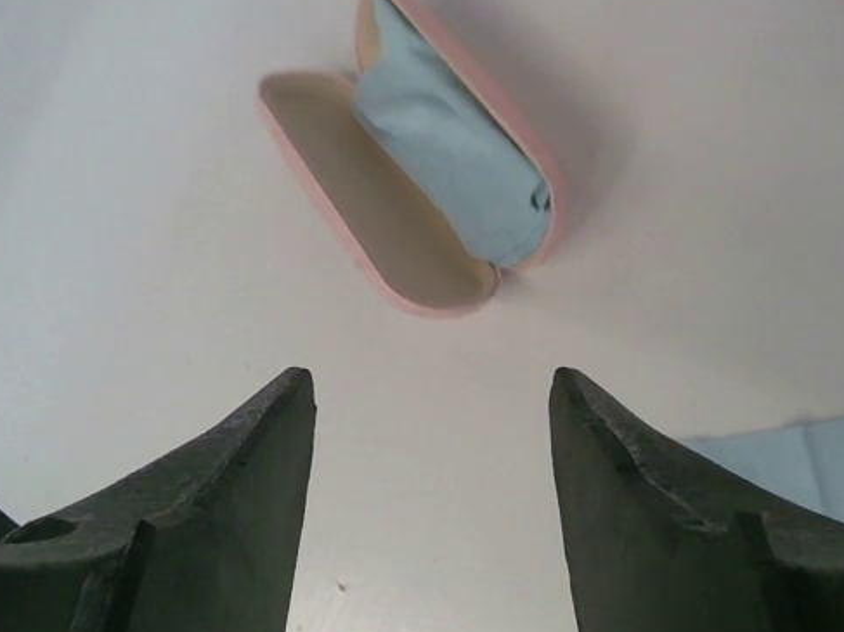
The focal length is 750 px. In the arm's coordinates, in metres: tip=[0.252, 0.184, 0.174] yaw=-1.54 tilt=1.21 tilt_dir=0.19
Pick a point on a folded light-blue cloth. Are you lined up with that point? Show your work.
Folded light-blue cloth: at (453, 141)
Where the gripper would land, going straight down: (601, 447)
Error right in the picture ≈ -0.054 m
Error up in the picture ≈ 0.137 m
Picture right, in the arm's axes = (cos(yaw), sin(yaw)) = (cos(-1.54), sin(-1.54)) = (0.031, -1.000)
Picture up, in the arm's axes = (-sin(yaw), cos(yaw)) = (1.000, 0.031)
Move = error right × picture right + error up × picture up = -0.054 × (0.031, -1.000) + 0.137 × (1.000, 0.031) = (0.135, 0.058) m
Goal = tip + move = (0.252, 0.184) + (0.135, 0.058) = (0.387, 0.242) m
Length of the move = √(0.135² + 0.058²) = 0.147 m
Lined up (within 0.02 m)? 0.147 ≥ 0.02, so no
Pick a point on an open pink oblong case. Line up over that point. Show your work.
Open pink oblong case: at (366, 184)
Where the gripper would land, going straight down: (601, 447)
Error right in the picture ≈ -0.092 m
Error up in the picture ≈ 0.119 m
Picture right, in the arm's axes = (cos(yaw), sin(yaw)) = (cos(-1.54), sin(-1.54)) = (0.031, -1.000)
Picture up, in the arm's axes = (-sin(yaw), cos(yaw)) = (1.000, 0.031)
Move = error right × picture right + error up × picture up = -0.092 × (0.031, -1.000) + 0.119 × (1.000, 0.031) = (0.116, 0.096) m
Goal = tip + move = (0.252, 0.184) + (0.116, 0.096) = (0.368, 0.280) m
Length of the move = √(0.116² + 0.096²) = 0.151 m
Already lined up (within 0.02 m)? 0.151 ≥ 0.02, so no
